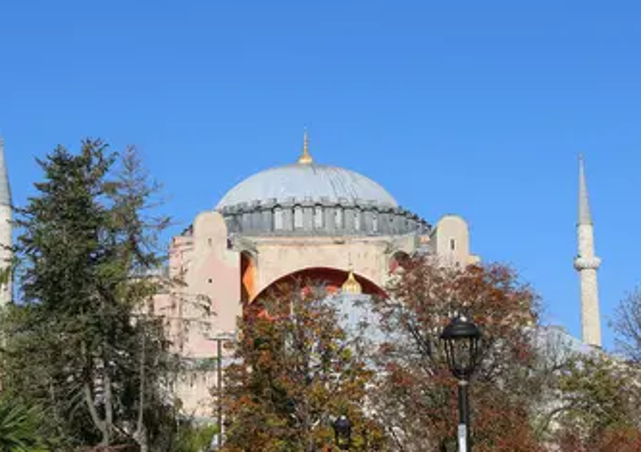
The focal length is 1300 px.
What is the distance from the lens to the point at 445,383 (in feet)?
113

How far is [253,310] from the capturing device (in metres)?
39.8

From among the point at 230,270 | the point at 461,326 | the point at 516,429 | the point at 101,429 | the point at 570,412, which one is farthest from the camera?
the point at 230,270

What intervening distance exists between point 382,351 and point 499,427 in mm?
4181

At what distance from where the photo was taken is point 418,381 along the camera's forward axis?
3478 centimetres

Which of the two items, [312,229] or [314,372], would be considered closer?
[314,372]

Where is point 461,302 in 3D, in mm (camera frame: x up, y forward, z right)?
(-2092, 35415, 3809)

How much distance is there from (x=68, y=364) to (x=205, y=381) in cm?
2781

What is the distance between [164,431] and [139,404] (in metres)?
2.26

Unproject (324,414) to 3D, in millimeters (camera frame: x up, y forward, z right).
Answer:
(-5159, 35466, 107)

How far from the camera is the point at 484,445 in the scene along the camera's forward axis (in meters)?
34.4

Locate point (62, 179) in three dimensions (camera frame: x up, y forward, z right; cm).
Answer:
(93, 2606, -517)

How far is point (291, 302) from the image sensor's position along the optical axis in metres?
37.4

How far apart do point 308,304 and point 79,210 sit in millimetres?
12960

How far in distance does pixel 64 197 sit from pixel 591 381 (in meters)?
26.2

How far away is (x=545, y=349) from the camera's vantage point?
47.4m

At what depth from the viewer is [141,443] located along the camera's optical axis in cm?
2463

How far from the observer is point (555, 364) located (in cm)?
4668

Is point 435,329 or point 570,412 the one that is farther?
point 570,412

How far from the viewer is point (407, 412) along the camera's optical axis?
3563 centimetres

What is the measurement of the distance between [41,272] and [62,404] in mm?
2687

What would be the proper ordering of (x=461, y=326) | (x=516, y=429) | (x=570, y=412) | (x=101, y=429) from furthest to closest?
(x=570, y=412), (x=516, y=429), (x=101, y=429), (x=461, y=326)

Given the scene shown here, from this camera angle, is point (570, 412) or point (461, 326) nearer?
point (461, 326)
